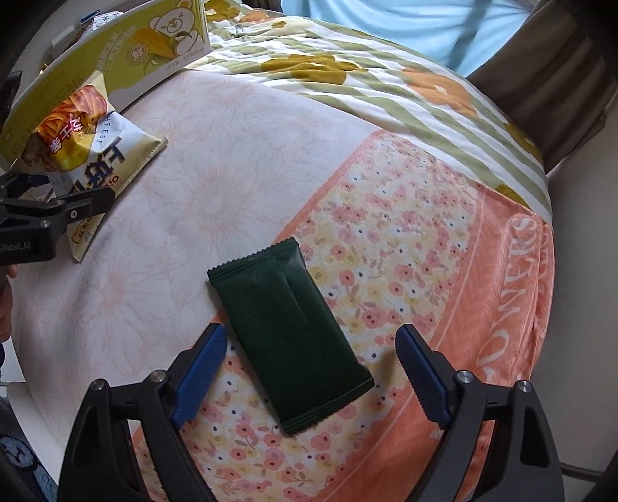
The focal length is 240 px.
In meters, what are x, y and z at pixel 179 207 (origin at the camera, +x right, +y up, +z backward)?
(-0.085, 0.036, -0.135)

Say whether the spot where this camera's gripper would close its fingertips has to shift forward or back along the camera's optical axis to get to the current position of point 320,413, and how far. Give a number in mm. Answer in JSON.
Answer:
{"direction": "back", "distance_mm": 28}

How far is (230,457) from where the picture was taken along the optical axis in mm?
91

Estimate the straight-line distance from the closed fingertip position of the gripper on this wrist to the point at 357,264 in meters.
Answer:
0.044

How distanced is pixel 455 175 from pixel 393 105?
0.414 m

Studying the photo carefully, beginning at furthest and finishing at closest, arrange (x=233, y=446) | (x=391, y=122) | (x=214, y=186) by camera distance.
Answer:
(x=391, y=122) > (x=214, y=186) > (x=233, y=446)

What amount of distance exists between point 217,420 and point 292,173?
15.5cm

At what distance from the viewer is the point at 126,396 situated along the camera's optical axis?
0.055 m

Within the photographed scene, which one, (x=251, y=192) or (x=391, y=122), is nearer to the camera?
(x=251, y=192)

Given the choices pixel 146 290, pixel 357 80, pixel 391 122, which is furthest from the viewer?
pixel 357 80

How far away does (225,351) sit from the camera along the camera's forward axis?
0.356ft

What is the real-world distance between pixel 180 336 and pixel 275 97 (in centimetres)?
20.6

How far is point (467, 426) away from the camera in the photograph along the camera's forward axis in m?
0.043

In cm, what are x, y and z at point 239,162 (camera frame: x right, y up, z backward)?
(-4.9, 7.0, -14.9)

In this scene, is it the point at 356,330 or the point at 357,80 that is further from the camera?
the point at 357,80

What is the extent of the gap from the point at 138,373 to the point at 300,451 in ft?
0.332

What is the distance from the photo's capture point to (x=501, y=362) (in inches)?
3.15

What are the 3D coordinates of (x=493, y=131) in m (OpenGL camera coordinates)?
(0.576, 0.413, -0.488)

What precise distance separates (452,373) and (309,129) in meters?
0.180

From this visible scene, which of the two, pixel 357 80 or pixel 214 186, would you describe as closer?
pixel 214 186

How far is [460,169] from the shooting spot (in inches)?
15.78

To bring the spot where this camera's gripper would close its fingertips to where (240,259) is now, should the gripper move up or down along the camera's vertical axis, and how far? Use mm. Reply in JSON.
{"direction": "up", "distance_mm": 39}

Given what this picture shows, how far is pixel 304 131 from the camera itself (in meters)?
0.163

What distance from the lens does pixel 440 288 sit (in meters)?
0.130

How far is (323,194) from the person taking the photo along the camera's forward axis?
144mm

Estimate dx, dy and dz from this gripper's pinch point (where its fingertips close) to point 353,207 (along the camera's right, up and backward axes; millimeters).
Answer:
(26, 71, -14)

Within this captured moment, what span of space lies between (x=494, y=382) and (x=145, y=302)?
7.53 inches
